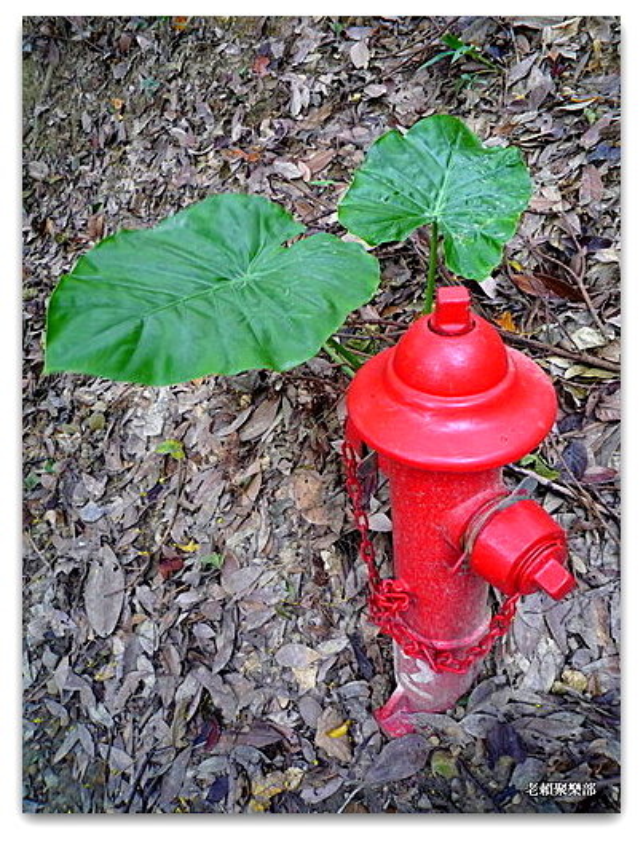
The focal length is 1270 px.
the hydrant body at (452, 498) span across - 0.30 m
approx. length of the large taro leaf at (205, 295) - 0.47 m
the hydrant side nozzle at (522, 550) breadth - 0.12 m
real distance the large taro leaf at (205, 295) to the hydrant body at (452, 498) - 0.46 m
